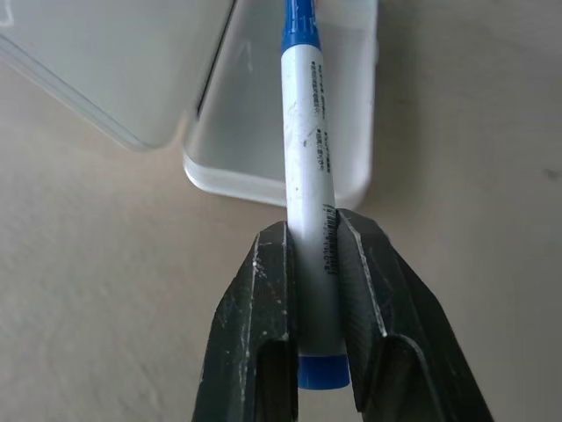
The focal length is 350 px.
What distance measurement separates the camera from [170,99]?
151 mm

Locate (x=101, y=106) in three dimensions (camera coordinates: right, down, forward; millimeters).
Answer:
(-65, -39, 124)

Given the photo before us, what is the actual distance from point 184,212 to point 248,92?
0.236ft

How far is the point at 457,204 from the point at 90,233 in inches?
6.67

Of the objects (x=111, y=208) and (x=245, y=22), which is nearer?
(x=111, y=208)

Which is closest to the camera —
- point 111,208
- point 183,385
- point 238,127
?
point 183,385

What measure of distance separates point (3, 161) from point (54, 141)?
0.066 feet

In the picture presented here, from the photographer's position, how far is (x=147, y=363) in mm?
121

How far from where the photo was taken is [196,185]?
152 millimetres

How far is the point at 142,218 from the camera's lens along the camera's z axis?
0.467 feet

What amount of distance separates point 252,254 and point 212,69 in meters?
0.13

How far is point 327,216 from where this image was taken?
0.09 meters

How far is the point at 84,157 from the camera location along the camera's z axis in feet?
0.48

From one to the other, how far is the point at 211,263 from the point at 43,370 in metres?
0.07

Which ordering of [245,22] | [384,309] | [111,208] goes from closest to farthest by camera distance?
[384,309] → [111,208] → [245,22]

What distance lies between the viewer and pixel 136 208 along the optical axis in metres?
0.14

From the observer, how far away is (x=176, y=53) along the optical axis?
6.03 inches

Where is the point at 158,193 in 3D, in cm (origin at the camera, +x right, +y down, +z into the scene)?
(-5.2, -0.8, 14.8)

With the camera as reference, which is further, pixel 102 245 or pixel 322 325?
pixel 102 245

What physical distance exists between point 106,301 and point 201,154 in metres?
0.07

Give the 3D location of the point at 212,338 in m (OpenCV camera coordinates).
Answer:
(-0.012, 0.022, 0.062)

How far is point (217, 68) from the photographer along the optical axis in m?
0.18

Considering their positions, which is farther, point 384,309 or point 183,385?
point 183,385
